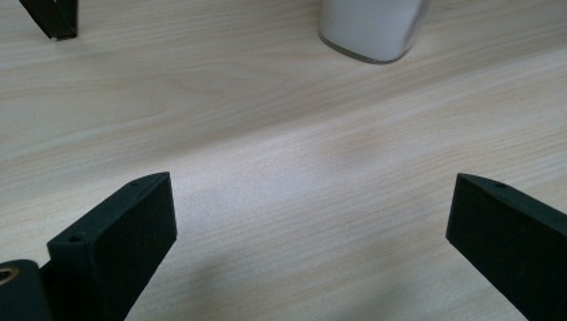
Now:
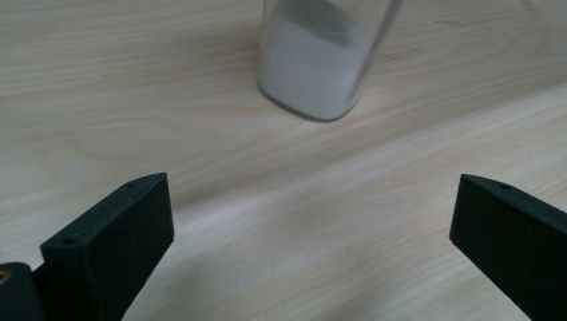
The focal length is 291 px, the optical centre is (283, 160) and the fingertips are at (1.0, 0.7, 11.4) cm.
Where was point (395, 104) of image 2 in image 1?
[449, 48]
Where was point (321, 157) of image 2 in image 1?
[375, 93]
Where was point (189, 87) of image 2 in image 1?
[259, 39]
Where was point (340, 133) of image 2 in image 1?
[396, 72]
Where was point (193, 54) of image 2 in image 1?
[261, 12]
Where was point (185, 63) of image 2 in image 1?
[255, 20]
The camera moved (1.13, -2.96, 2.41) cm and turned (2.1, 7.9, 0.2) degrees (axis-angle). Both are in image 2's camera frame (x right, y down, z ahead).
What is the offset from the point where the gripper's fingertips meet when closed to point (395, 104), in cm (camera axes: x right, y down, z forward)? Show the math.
In image 1: (449, 48)
Lens distortion: small
Without the rotation = (449, 48) rotated by (-2.1, -7.9, -0.2) degrees = (397, 66)
Shift in y = 66 - 104 = -38 px
Pixels from centre = 66 - 160 = -94 px
Depth = (focal length · move down - pixels from centre · move ahead) / shift = (291 · (-2.96) - (-94) · 2.41) / (-38) = (-861.36 - (-226.54)) / (-38) = -634.82 / (-38) = 16.7 cm
Right of the camera = (x - centre x) · depth / focal length = (395 - 283) · 16.7 / 291 = 6.4 cm
Down from the camera = (y - centre y) · depth / focal length = (104 - 160) · 16.7 / 291 = -3.2 cm
From the fingertips = (right, down, depth) - fingertips = (6.4, -3.2, 16.7) - (1.0, 0.7, 11.4) = (5.4, -3.9, 5.3) cm
Would closing now pinch that exact spot? no
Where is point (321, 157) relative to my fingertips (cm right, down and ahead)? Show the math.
In image 1: (375, 93)
Lens distortion: small
Without the rotation = (375, 93) rotated by (-2.1, -7.9, -0.2) degrees = (332, 106)
Shift in y = 106 - 157 = -51 px
Pixels from centre = 106 - 160 = -54 px
Depth = (focal length · move down - pixels from centre · move ahead) / shift = (291 · (-2.96) - (-54) · 2.41) / (-51) = (-861.36 - (-130.14)) / (-51) = -731.22 / (-51) = 14.3 cm
Right of the camera = (x - centre x) · depth / focal length = (321 - 283) · 14.3 / 291 = 1.9 cm
Down from the camera = (y - centre y) · depth / focal length = (157 - 160) · 14.3 / 291 = -0.1 cm
From the fingertips = (right, down, depth) - fingertips = (1.9, -0.1, 14.3) - (1.0, 0.7, 11.4) = (0.9, -0.8, 2.9) cm
Would closing now pinch that exact spot? no
